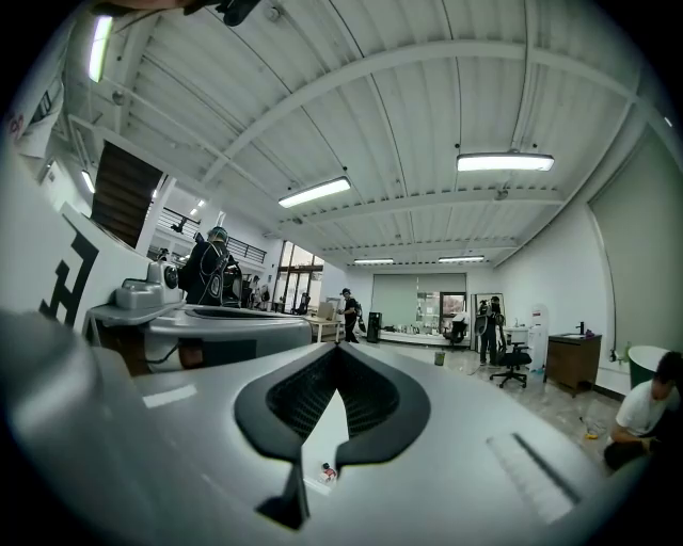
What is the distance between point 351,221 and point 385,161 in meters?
1.534

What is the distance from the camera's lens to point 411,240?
363.7 cm

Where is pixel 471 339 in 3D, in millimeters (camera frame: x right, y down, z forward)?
(3827, 2075, 3757)

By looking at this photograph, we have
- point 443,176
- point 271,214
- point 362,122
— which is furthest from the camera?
point 271,214

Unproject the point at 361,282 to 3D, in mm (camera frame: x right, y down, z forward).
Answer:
(661, 420, 5273)

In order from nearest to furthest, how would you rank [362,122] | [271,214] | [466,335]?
[362,122]
[271,214]
[466,335]

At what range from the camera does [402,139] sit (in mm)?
1354

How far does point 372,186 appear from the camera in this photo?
214.0 cm

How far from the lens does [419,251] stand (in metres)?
3.727

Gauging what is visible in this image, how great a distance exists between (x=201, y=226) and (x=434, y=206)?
3528 mm

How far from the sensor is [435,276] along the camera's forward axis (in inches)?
186.01

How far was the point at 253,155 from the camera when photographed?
1.688 metres

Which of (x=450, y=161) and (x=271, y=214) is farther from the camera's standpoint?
(x=271, y=214)

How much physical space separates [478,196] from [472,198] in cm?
10.7

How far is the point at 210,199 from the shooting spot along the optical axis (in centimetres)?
208.1

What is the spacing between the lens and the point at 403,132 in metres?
1.277

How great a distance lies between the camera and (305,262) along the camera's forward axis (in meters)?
5.180

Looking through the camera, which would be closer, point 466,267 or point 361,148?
point 361,148

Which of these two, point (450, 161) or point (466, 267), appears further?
point (466, 267)

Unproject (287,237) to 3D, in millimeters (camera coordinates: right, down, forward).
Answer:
(-1292, -776, 3724)

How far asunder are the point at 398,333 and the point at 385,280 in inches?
70.90

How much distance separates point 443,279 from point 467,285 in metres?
0.799

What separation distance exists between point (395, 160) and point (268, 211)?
8.407 feet
